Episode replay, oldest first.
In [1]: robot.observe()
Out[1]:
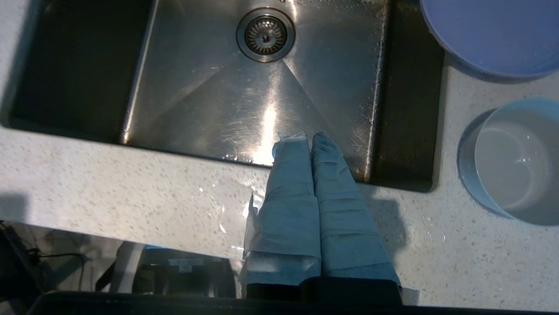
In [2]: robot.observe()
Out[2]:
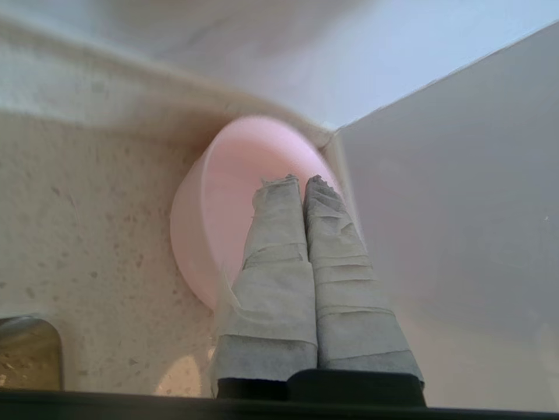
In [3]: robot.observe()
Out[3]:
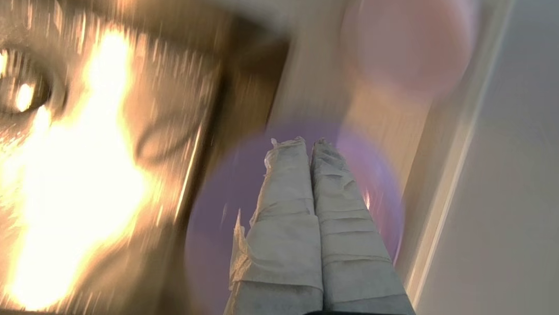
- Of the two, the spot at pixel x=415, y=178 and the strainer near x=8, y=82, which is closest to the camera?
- the spot at pixel x=415, y=178
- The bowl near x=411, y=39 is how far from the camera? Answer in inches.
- 13.0 inches
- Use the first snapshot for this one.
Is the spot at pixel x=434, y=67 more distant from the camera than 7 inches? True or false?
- true
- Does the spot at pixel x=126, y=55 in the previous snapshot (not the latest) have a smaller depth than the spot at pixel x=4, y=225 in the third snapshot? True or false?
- true
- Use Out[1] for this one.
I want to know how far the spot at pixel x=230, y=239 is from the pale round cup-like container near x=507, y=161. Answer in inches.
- 12.0 inches
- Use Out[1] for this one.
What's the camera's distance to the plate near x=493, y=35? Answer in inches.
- 11.8 inches
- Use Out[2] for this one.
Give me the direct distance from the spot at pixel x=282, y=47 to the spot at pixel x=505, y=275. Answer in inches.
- 7.2 inches
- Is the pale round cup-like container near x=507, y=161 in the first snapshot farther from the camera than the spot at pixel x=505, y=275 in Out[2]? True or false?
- true
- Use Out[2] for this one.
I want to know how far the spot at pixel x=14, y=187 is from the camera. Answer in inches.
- 6.3 inches
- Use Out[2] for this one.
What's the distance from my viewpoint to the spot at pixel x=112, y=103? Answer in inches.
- 7.1 inches
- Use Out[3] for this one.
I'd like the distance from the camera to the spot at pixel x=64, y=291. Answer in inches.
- 17.1 inches
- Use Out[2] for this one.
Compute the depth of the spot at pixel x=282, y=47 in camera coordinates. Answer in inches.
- 7.6 inches
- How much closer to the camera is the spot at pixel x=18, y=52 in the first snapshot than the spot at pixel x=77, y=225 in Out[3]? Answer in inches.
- 4.3 inches
